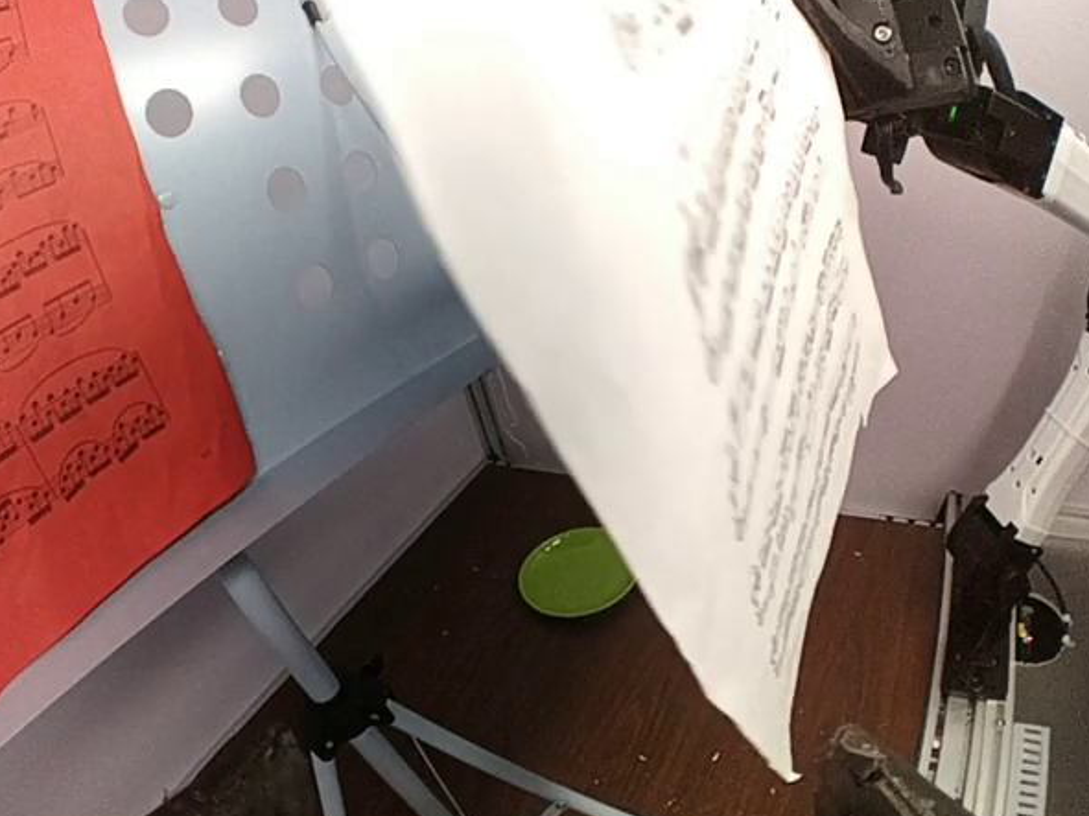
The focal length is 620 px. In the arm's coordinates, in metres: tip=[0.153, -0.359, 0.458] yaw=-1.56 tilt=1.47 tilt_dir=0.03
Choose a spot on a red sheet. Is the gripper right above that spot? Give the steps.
Red sheet: pixel (100, 439)
Where the gripper would land: below the picture
Error right in the picture ≈ -0.143 m
Error up in the picture ≈ 0.089 m
Picture right, in the arm's axes = (cos(yaw), sin(yaw)) = (cos(-1.56), sin(-1.56)) = (0.011, -1.000)
Picture up, in the arm's axes = (-sin(yaw), cos(yaw)) = (1.000, 0.011)
Move = error right × picture right + error up × picture up = -0.143 × (0.011, -1.000) + 0.089 × (1.000, 0.011) = (0.087, 0.144) m
New position = tip + move = (0.153, -0.359) + (0.087, 0.144) = (0.240, -0.215) m
Length of the move = √(0.087² + 0.144²) = 0.168 m
Lined up (within 0.02 m)? 0.168 ≥ 0.02, so no
